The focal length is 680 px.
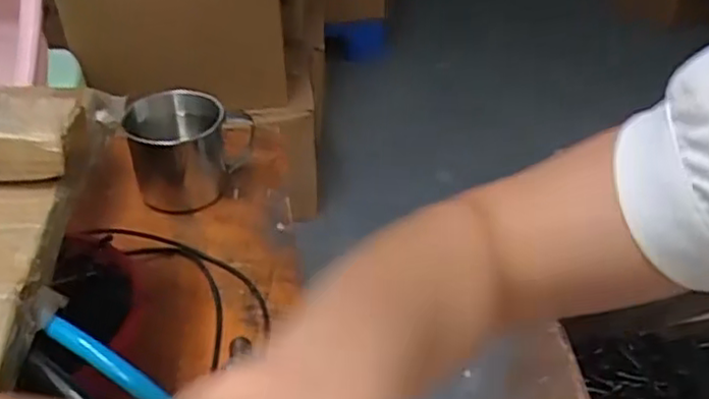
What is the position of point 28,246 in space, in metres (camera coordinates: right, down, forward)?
(-0.129, 0.019, 0.268)

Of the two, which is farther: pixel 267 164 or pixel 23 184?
pixel 267 164

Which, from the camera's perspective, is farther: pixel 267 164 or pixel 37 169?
pixel 267 164

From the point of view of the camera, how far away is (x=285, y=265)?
1.563ft

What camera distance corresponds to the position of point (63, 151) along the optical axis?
0.292 meters

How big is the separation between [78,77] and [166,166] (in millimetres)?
1046

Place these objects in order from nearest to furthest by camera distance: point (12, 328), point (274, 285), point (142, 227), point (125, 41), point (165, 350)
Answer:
point (12, 328), point (165, 350), point (274, 285), point (142, 227), point (125, 41)

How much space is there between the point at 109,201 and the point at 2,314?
323 millimetres

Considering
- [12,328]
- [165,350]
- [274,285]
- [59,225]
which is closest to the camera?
[12,328]

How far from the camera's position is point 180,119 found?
0.533 m

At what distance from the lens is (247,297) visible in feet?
1.476

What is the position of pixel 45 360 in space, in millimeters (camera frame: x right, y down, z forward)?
(-111, 58, 243)

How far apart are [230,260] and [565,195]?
255 mm

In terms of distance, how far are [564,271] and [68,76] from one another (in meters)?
1.326

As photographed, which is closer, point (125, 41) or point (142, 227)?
point (142, 227)

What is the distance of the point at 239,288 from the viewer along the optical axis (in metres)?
0.457

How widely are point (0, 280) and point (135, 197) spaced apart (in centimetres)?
28.0

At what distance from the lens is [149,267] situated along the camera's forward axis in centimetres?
46.6

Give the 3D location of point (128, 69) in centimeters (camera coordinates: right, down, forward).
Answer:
(-50.1, -28.8, 150.5)

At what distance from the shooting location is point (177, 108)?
528 millimetres

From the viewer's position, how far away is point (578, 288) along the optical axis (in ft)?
0.966

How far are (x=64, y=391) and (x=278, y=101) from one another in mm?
1428

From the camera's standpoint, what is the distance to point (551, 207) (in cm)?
30.3
